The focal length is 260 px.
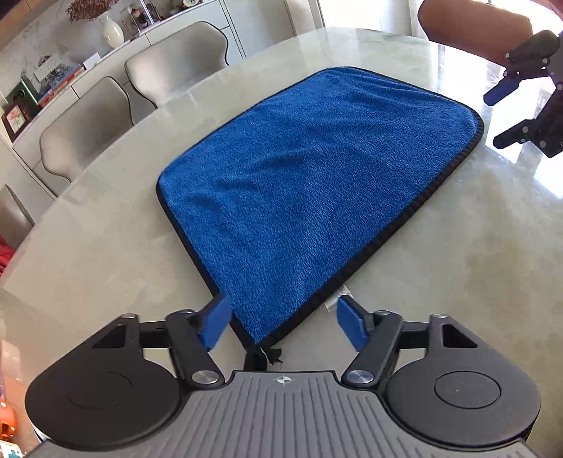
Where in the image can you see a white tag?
(334, 299)

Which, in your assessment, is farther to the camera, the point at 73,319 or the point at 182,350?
the point at 73,319

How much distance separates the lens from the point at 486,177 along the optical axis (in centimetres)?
21.8

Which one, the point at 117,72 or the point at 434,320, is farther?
the point at 117,72

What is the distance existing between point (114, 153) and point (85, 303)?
34.9 cm

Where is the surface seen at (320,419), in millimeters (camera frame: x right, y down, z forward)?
(8, 39, 45)

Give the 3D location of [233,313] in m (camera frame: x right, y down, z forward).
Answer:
(-0.041, 0.063, 0.203)

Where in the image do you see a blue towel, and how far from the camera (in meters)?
(310,175), 0.258 meters

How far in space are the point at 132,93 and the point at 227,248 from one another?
1.064 meters

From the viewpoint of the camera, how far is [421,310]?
0.568ft

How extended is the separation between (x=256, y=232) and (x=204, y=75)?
1.048 metres

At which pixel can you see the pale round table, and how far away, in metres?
[474,264], 0.179 metres

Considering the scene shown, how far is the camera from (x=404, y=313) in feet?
0.579

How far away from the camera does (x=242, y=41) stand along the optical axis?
108.6 centimetres

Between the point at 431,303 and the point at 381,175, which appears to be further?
the point at 381,175

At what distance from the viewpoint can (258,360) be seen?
0.179m

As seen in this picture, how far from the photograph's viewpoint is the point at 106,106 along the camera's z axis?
0.762 metres

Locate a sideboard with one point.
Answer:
(65, 103)

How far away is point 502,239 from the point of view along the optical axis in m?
0.181

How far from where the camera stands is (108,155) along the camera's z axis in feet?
1.510

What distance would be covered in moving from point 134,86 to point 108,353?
1.105m
